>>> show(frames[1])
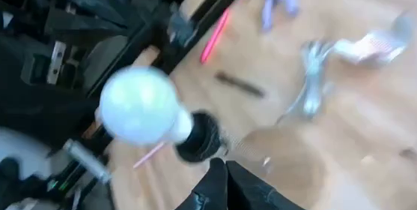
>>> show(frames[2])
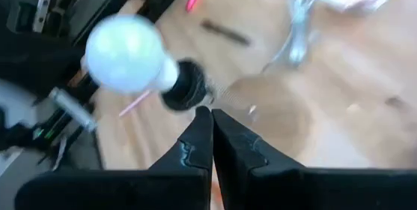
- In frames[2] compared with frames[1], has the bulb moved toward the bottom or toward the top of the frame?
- Toward the top
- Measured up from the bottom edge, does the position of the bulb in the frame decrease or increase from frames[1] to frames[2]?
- Increase
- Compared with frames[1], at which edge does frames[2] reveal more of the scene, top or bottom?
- Bottom
